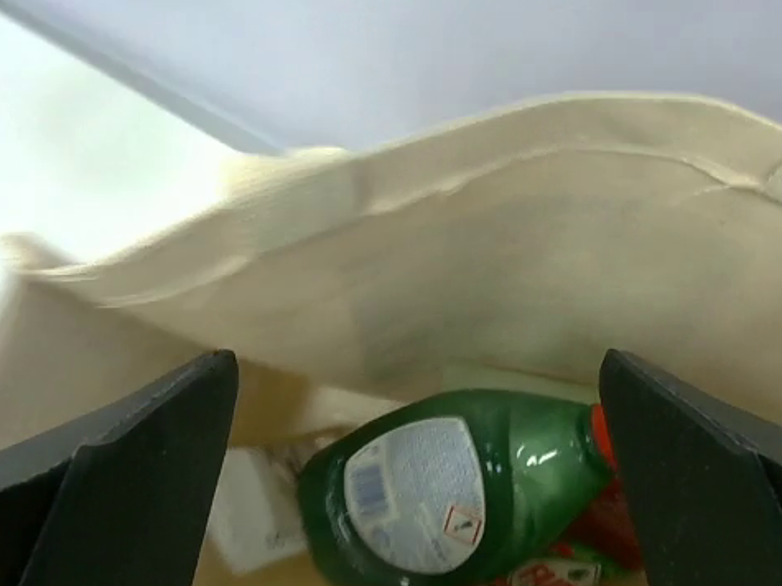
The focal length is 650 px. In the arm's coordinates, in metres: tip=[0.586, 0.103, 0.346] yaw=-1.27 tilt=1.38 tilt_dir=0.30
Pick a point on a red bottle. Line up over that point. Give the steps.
Red bottle: pixel (598, 550)
Where the gripper would land: (417, 545)
Gap right in the image: about 0.082 m
Gap up in the image: about -0.021 m
Image right, in the arm's axes = (cos(yaw), sin(yaw)) = (cos(-1.27), sin(-1.27)) = (0.296, -0.955)
Image up, in the arm's axes = (-sin(yaw), cos(yaw)) = (0.955, 0.296)
Move = gap right * image right + gap up * image up = 0.082 * (0.296, -0.955) + (-0.021) * (0.955, 0.296) = (0.004, -0.085) m
Goal = tip + move = (0.586, 0.103) + (0.004, -0.085) = (0.590, 0.018) m
Distance to move = sqrt(0.004^2 + (-0.085)^2) = 0.085 m
Lined up before the move (within 0.02 m)? 0.085 >= 0.02, so no
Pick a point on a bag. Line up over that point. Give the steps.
Bag: pixel (754, 242)
Where the gripper would land: (417, 545)
Gap right in the image: about 0.123 m
Gap up in the image: about 0.070 m
Image right, in the arm's axes = (cos(yaw), sin(yaw)) = (cos(-1.27), sin(-1.27)) = (0.296, -0.955)
Image up, in the arm's axes = (-sin(yaw), cos(yaw)) = (0.955, 0.296)
Move = gap right * image right + gap up * image up = 0.123 * (0.296, -0.955) + 0.070 * (0.955, 0.296) = (0.103, -0.097) m
Goal = tip + move = (0.586, 0.103) + (0.103, -0.097) = (0.689, 0.006) m
Distance to move = sqrt(0.103^2 + (-0.097)^2) = 0.141 m
Lined up before the move (within 0.02 m)? 0.141 >= 0.02, so no
